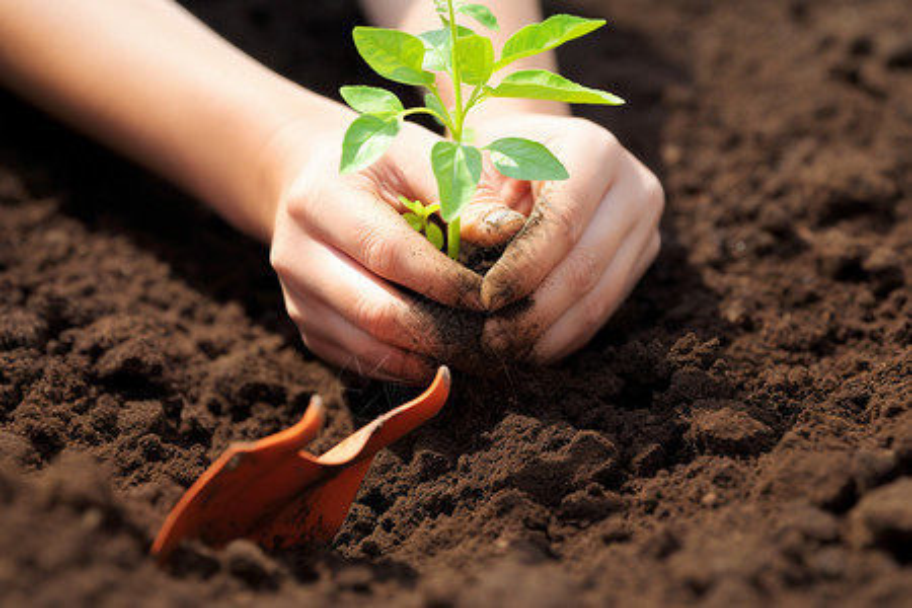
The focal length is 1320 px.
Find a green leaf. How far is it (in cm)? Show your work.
Position in the image: (550, 88)
Edge pixels: (493, 88), (623, 100)
Size in the image = √((623 - 493)² + (100 - 88)²) = 131 px
Physical size ≈ 5.2 cm
Distance from the camera = focal length · physical size / size in the image = 1320 · 5.2 / 131 = 52.4 cm
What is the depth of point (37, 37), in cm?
72.6
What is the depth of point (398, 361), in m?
0.59
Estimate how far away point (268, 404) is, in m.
0.64
